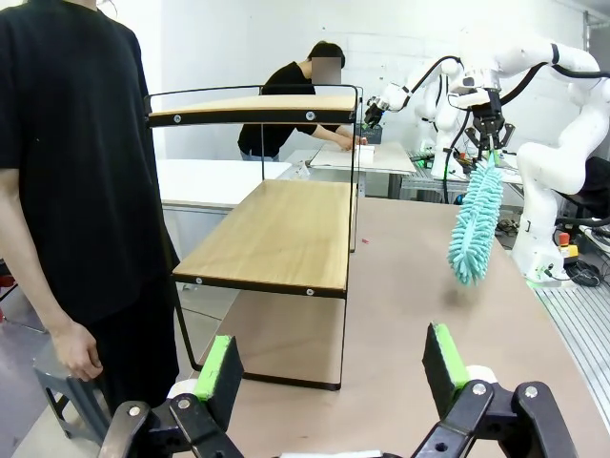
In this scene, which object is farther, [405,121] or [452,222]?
[405,121]

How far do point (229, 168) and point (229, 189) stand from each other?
1.119ft

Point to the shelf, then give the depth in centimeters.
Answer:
(262,205), 57.6 centimeters

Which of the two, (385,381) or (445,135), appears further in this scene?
(445,135)

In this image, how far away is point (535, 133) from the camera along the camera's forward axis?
3060 millimetres

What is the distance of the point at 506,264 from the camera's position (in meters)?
0.725

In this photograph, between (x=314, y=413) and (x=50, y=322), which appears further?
(x=50, y=322)

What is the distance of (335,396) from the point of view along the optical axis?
0.414 meters

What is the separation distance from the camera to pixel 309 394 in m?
0.418

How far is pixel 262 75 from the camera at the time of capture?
320.9cm

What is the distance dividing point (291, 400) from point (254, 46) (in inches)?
139.08

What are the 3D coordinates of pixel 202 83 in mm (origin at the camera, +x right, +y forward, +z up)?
(-763, 2132, 1135)

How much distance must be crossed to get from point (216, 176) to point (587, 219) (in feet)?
5.002

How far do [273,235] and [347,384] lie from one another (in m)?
0.226

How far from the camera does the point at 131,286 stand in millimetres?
600

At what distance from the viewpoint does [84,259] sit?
0.498m

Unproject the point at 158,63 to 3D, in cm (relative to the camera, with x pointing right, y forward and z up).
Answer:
(-84.2, 157.5, 100.4)

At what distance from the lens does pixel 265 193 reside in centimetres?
63.9
